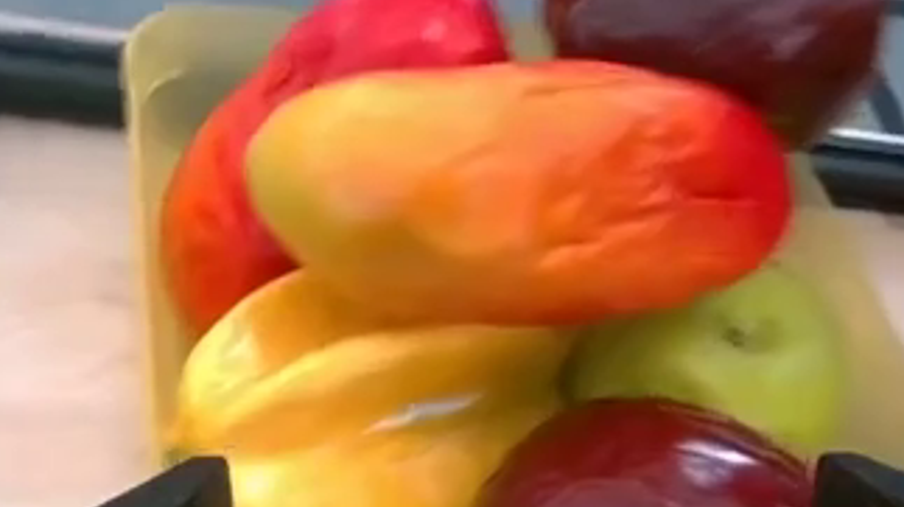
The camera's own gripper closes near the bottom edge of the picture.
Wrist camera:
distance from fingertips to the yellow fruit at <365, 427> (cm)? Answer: ~9.1 centimeters
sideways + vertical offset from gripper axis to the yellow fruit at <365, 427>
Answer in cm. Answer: left by 2.9 centimeters; down by 3.0 centimeters
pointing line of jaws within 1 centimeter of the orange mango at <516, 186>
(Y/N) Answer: N
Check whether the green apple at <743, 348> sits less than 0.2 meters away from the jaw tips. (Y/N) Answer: Y
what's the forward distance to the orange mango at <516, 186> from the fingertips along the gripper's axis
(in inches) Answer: ~3.1 inches
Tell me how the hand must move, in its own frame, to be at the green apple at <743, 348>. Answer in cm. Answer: right by 6.1 centimeters; down by 2.4 centimeters; forward by 11.2 centimeters
